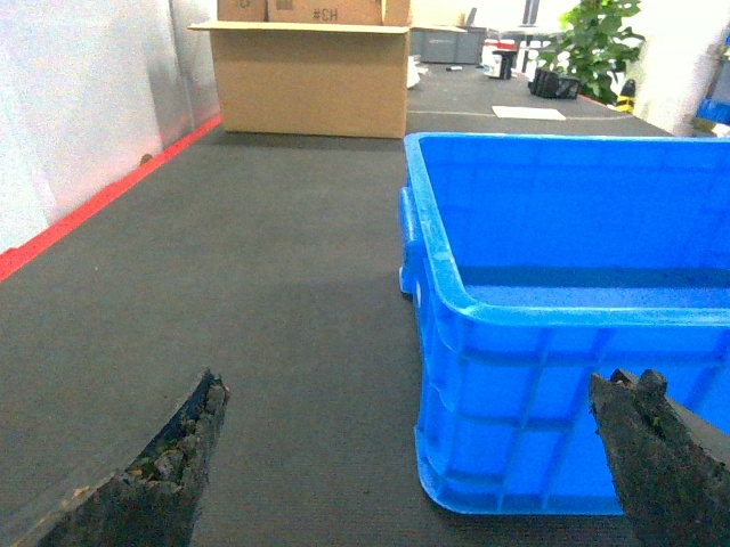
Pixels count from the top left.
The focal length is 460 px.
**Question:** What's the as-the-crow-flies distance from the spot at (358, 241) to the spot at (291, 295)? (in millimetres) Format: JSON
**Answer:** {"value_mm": 166}

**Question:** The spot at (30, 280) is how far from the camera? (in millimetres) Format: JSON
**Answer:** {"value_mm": 551}

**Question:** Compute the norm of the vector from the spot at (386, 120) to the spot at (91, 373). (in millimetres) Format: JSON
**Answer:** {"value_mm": 898}

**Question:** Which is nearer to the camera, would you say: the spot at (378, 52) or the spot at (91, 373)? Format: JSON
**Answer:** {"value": "spot at (91, 373)"}

